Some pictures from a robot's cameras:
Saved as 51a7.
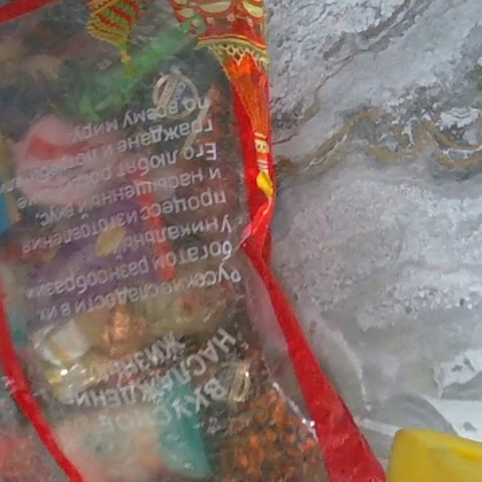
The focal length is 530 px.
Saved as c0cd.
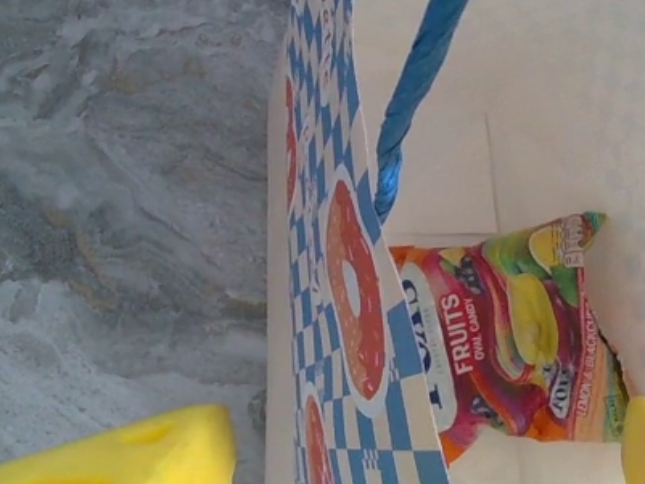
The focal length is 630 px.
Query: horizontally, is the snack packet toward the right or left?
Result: Right
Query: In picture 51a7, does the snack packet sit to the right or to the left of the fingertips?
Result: Left
